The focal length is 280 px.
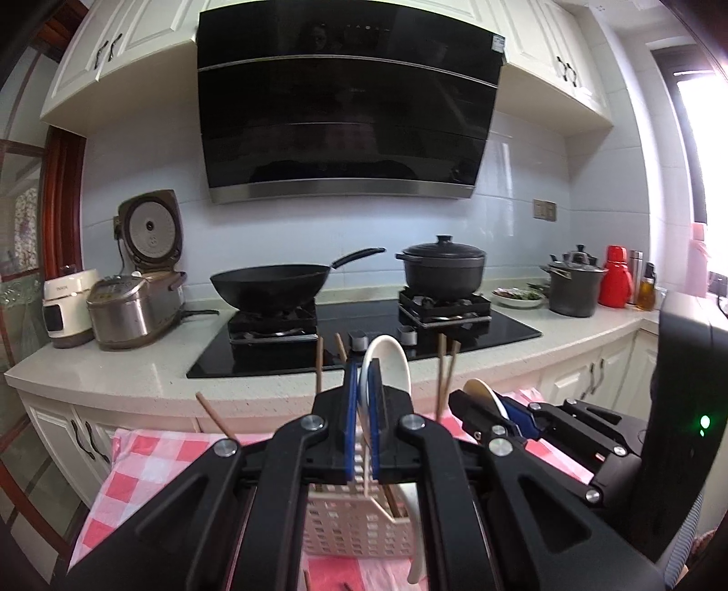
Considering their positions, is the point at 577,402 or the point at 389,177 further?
the point at 389,177

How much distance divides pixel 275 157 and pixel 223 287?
415 mm

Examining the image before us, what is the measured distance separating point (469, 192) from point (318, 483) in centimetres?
103.4

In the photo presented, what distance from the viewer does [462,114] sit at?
0.703 m

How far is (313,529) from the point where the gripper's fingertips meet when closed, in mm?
201

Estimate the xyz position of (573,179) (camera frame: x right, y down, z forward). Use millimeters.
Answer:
(1117, -638, 1078)

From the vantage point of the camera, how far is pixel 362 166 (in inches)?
31.24

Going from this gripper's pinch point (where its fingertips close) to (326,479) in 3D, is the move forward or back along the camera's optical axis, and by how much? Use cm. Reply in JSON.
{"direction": "back", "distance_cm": 6.3}

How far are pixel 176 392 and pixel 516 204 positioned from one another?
1357mm

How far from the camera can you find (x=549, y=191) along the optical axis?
3.596 ft

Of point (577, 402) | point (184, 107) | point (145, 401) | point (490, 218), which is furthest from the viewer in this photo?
point (490, 218)

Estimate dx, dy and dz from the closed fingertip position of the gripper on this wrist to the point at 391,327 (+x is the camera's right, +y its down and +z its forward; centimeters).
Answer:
(7.3, 3.4, 56.9)

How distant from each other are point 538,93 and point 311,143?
2.960 feet

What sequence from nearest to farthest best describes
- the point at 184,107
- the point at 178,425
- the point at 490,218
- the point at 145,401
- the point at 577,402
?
the point at 577,402 < the point at 145,401 < the point at 178,425 < the point at 184,107 < the point at 490,218

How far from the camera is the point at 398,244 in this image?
101.2 centimetres

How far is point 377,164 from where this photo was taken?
797mm

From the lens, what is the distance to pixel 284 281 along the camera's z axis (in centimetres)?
57.1

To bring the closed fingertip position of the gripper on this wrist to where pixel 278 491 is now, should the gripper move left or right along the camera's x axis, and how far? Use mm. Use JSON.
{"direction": "left", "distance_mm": 20}

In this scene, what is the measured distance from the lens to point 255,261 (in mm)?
922

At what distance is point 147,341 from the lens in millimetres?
579

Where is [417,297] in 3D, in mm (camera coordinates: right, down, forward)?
(147, -5, 752)

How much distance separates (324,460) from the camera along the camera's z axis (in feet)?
0.230

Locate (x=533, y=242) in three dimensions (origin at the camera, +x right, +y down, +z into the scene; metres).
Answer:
(0.810, -0.272, 1.136)

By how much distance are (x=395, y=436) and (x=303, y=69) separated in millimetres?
824

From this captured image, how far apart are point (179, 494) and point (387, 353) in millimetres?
107

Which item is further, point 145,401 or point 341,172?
point 341,172

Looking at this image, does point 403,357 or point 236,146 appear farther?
point 236,146
